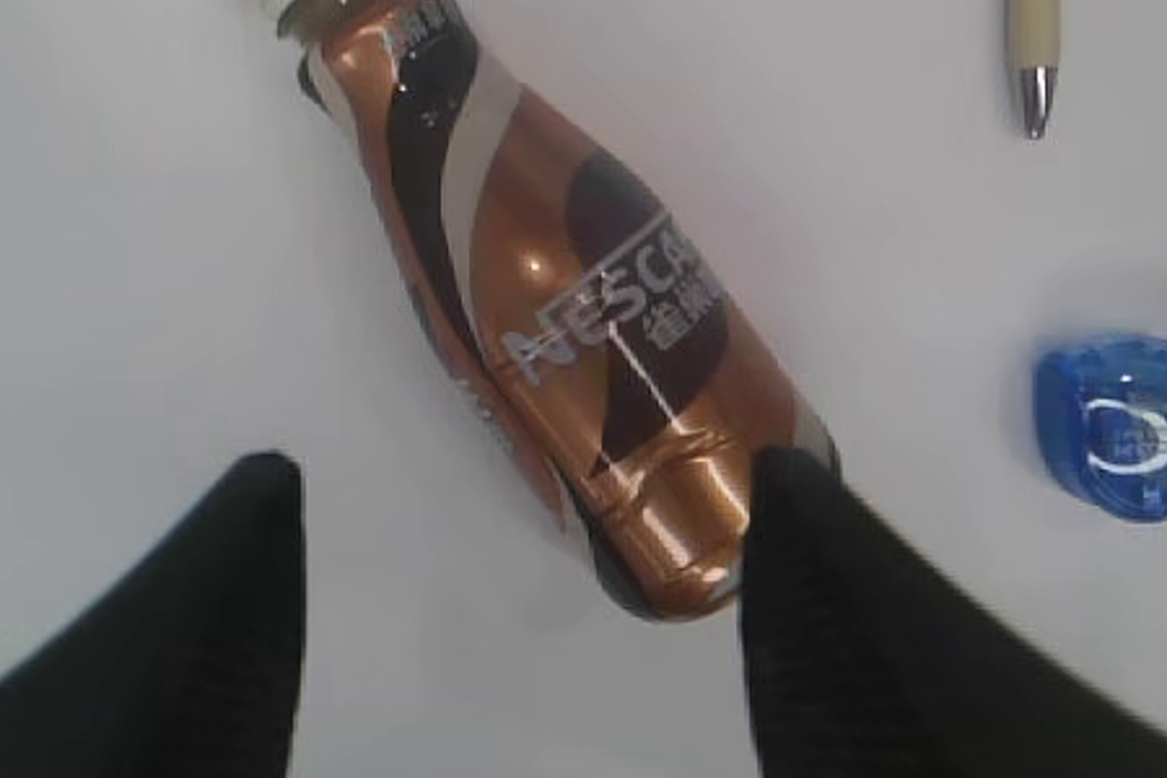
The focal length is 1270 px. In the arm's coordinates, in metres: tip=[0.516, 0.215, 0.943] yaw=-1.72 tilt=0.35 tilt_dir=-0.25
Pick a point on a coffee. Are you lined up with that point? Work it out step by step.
Coffee: pixel (535, 299)
Where the gripper would land: (490, 360)
Gap right in the image ~ 0.009 m
Gap up in the image ~ 0.013 m
Image right, in the arm's axes = (cos(yaw), sin(yaw)) = (cos(-1.72), sin(-1.72)) = (-0.149, -0.989)
Image up, in the arm's axes = (-sin(yaw), cos(yaw)) = (0.989, -0.149)
Move = gap right * image right + gap up * image up = 0.009 * (-0.149, -0.989) + 0.013 * (0.989, -0.149) = (0.012, -0.011) m
Goal = tip + move = (0.516, 0.215) + (0.012, -0.011) = (0.528, 0.204) m
Distance to move = sqrt(0.012**2 + (-0.011)**2) = 0.016 m
Lined up (within 0.02 m)? 0.016 < 0.02, so yes
